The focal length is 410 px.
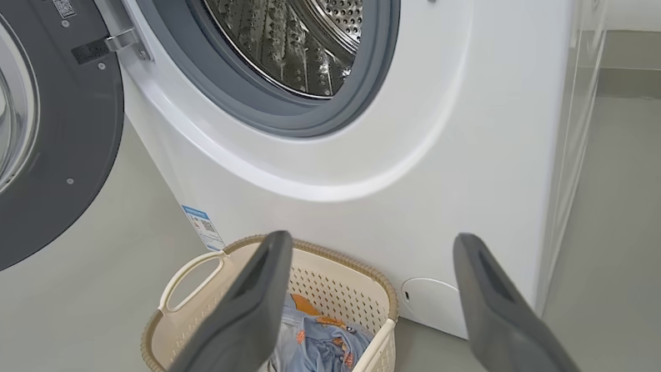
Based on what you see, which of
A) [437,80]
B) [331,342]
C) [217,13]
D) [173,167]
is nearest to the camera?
[437,80]

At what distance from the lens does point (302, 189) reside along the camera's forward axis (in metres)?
0.51

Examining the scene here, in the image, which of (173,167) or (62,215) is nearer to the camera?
(62,215)

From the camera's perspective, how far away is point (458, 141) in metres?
0.34

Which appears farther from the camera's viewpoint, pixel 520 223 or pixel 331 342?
pixel 331 342

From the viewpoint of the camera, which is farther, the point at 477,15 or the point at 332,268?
the point at 332,268

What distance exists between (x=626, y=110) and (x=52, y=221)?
1062 mm

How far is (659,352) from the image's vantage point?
0.46 metres

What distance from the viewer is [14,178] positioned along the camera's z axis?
48.4cm

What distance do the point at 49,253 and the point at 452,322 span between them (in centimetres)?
85.3

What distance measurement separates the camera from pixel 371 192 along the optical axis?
435mm

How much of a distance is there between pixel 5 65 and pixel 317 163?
1.106 feet

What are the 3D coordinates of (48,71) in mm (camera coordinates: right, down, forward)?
(-302, -123, 457)

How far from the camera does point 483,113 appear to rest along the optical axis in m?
0.31

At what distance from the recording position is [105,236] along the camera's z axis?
926mm

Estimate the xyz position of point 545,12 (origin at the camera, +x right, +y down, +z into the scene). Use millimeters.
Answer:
(133, -107, 244)

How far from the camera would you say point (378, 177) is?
429 mm

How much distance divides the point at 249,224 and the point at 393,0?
40.9 cm

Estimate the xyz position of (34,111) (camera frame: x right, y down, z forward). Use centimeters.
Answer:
(-32.1, -8.1, 46.5)

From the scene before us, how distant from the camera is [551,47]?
9.98 inches

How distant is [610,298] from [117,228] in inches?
36.99

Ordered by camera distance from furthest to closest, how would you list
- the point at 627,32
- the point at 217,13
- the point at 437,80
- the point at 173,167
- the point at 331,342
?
1. the point at 627,32
2. the point at 173,167
3. the point at 217,13
4. the point at 331,342
5. the point at 437,80

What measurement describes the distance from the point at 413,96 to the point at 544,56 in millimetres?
115
